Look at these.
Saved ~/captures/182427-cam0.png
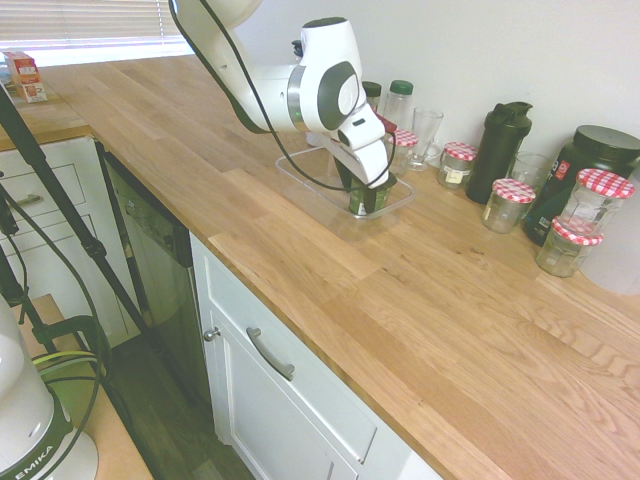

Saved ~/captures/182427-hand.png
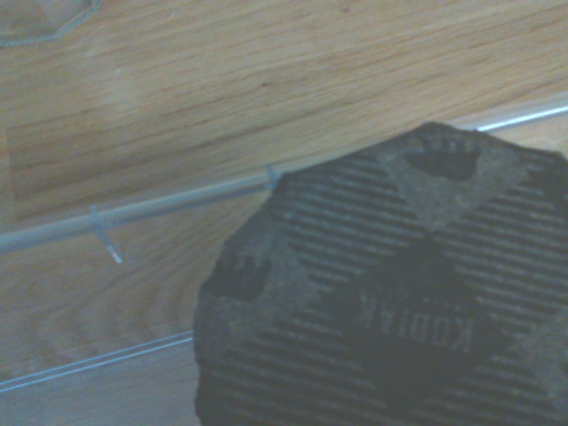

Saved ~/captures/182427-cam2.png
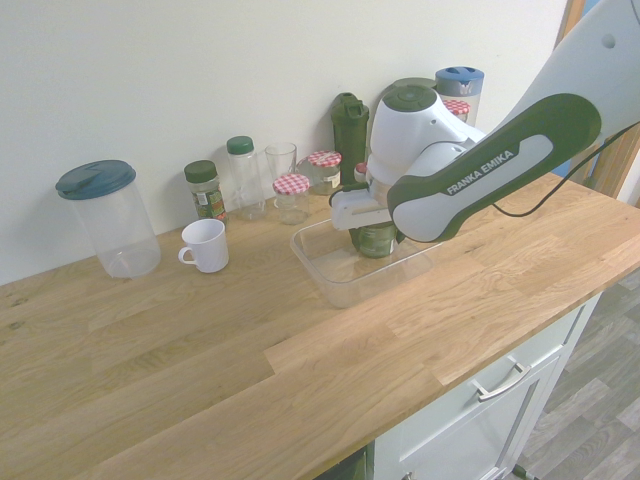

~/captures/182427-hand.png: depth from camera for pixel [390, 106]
I'd say 21.7 centimetres.

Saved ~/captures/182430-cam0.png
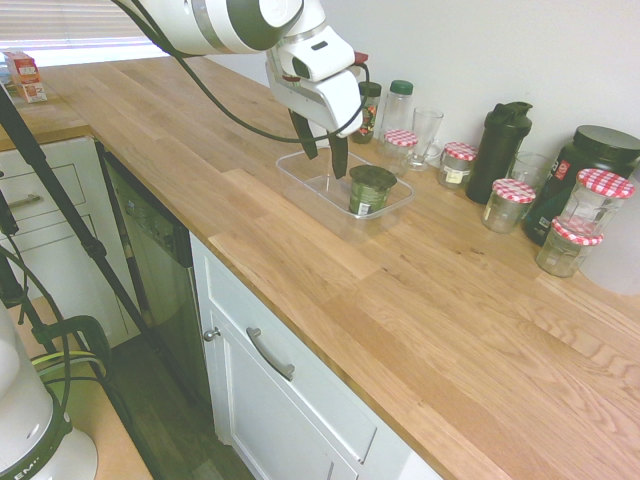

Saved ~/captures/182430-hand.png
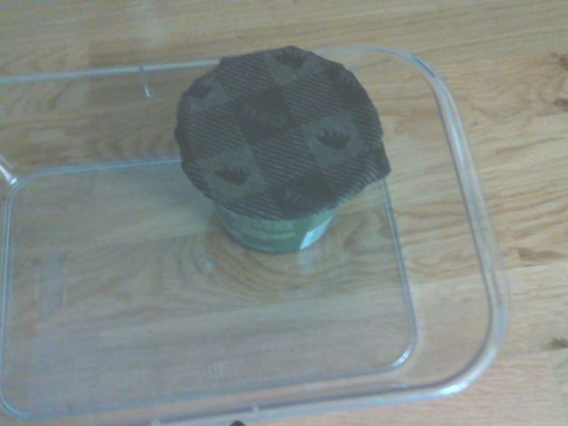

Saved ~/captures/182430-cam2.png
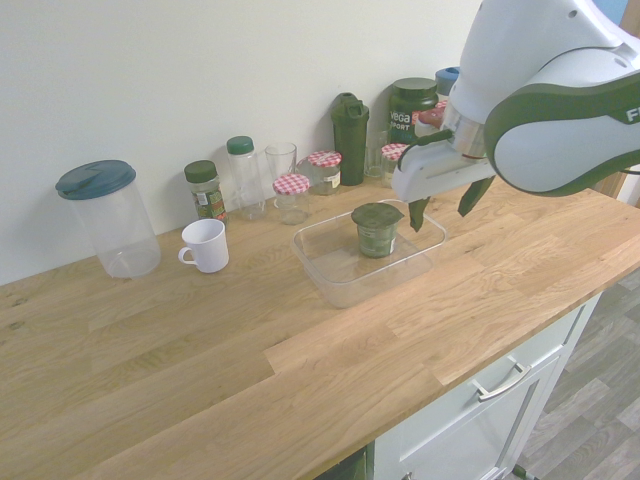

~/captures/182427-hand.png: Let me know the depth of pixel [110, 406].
Pixel [110, 406] sits about 17.4 centimetres away.

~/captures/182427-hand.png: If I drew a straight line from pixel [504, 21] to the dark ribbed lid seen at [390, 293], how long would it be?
Roughly 18.0 centimetres in a straight line.

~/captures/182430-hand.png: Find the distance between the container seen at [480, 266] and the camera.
32.5 centimetres or so.

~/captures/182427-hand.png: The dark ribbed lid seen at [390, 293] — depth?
Roughly 10.1 centimetres.

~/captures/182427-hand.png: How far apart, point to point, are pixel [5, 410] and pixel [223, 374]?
I get 11.5 centimetres.

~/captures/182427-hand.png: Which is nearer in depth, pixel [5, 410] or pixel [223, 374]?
Pixel [223, 374] sits closer.

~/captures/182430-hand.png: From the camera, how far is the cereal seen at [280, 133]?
Approximately 24.9 centimetres.

